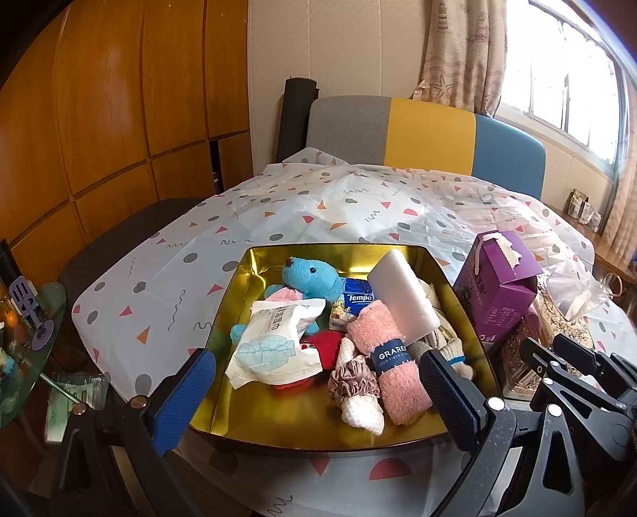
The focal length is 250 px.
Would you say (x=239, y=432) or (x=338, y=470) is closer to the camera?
(x=338, y=470)

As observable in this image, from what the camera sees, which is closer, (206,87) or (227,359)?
(227,359)

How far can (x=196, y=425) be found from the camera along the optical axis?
17.0 centimetres

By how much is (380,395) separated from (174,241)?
0.529m

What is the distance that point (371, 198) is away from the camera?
0.595 metres

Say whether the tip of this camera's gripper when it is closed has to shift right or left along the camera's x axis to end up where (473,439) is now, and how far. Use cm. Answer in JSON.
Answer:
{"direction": "right", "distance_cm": 5.1}

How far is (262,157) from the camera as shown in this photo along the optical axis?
1.435 meters

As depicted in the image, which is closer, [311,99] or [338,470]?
[338,470]

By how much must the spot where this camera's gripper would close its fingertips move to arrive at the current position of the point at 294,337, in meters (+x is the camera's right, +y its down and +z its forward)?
(-0.018, 0.014, 0.065)

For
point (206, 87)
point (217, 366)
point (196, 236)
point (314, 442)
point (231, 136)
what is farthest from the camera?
point (231, 136)

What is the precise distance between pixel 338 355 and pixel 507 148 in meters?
1.104

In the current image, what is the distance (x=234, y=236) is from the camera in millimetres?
495

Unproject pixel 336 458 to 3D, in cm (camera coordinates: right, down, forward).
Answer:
(1.8, 16.5, 17.9)

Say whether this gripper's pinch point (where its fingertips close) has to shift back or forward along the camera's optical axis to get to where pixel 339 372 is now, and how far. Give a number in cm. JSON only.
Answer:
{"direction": "forward", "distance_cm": 7.3}

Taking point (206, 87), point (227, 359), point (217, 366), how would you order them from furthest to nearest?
point (206, 87), point (227, 359), point (217, 366)

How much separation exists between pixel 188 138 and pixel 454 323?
1.255m

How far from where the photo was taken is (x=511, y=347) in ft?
0.705

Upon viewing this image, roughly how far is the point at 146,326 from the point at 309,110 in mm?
1171

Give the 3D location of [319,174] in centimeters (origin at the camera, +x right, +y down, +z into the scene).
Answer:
(1.2, -36.5, 80.7)

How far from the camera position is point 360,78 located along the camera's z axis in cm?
94.7

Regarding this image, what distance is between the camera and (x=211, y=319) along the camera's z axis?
0.313 metres

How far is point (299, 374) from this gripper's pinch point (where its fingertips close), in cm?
7.6

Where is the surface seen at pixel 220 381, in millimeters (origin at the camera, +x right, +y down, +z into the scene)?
(-104, 113, 235)

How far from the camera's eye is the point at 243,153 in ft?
4.360

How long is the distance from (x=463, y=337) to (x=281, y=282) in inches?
10.63

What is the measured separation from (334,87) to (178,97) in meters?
0.798

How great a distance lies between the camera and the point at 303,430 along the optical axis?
201 millimetres
